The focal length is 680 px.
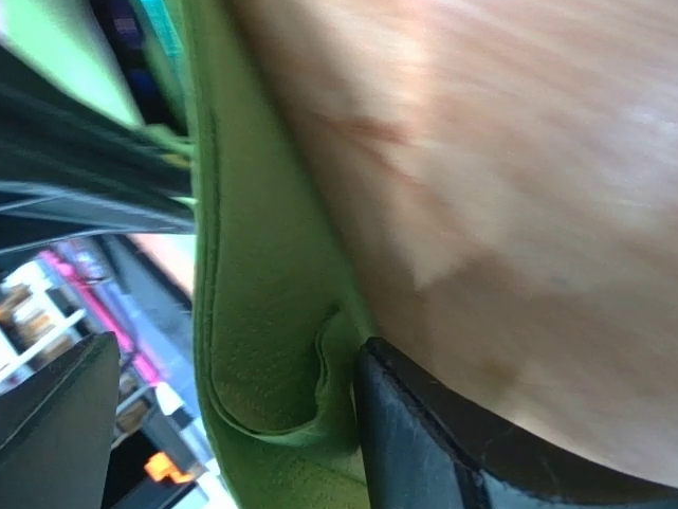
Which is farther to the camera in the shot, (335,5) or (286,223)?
(286,223)

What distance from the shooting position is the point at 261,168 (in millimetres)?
123

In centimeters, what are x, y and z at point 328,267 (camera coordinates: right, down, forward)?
(-0.3, 0.3, 13.9)

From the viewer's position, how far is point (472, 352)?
137 mm

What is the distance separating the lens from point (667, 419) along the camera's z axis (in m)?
0.103

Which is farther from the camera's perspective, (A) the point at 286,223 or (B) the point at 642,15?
(A) the point at 286,223

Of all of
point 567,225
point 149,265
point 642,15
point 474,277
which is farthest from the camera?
point 149,265

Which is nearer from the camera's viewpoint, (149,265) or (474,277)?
(474,277)

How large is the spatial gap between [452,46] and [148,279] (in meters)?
0.343

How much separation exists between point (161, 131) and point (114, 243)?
27.0 cm

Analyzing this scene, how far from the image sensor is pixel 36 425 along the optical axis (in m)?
0.088

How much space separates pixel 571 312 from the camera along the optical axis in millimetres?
104

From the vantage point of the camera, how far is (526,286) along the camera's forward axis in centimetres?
10.8

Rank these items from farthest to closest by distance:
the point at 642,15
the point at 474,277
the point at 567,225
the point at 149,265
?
the point at 149,265, the point at 474,277, the point at 567,225, the point at 642,15

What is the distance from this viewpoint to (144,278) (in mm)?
405

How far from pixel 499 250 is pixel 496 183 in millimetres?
13

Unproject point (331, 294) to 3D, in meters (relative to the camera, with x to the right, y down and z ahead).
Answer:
(-0.002, 0.008, 0.140)

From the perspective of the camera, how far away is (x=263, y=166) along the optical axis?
0.123 m

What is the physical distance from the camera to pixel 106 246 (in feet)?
1.464

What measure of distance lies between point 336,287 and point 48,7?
0.127 metres

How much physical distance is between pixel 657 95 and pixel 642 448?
0.213ft

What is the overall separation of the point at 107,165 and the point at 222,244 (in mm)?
62

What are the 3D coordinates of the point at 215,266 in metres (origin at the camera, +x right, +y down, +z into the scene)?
(-0.022, 0.002, 0.118)
